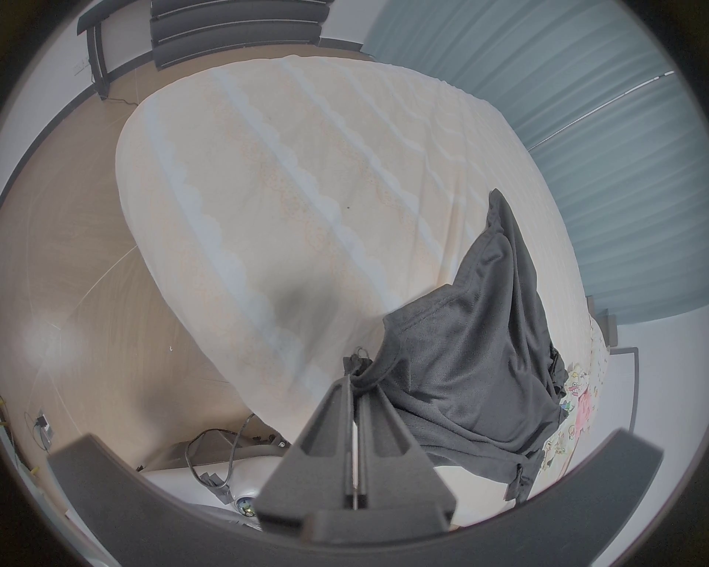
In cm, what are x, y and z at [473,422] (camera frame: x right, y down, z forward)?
(11.3, 13.2, 13.8)

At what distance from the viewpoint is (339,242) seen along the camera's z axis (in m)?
0.131

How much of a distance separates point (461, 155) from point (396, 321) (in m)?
0.279

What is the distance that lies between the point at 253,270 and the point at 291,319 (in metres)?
0.037

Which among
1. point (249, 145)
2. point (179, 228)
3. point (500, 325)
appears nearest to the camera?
point (179, 228)

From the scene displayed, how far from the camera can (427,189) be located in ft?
0.597

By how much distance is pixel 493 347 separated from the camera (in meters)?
0.154

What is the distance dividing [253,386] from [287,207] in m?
0.118

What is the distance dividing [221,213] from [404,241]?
13.6 centimetres

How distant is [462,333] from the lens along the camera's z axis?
151 mm

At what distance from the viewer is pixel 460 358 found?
5.68 inches

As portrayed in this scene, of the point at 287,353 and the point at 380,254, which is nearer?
the point at 287,353

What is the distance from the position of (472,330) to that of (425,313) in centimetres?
6.1

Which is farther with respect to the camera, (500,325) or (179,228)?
(500,325)

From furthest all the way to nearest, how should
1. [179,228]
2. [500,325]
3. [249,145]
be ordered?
[500,325], [249,145], [179,228]

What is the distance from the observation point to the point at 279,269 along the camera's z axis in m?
0.112

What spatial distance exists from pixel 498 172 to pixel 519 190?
0.115 m

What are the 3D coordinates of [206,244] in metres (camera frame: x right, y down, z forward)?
(-0.088, -0.024, 0.097)

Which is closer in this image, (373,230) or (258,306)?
(258,306)

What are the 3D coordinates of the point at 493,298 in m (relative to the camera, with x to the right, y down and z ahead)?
(0.147, 0.015, 0.173)

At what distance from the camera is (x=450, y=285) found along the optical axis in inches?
6.25

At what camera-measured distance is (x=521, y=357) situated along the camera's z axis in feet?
0.595

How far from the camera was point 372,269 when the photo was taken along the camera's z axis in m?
0.138
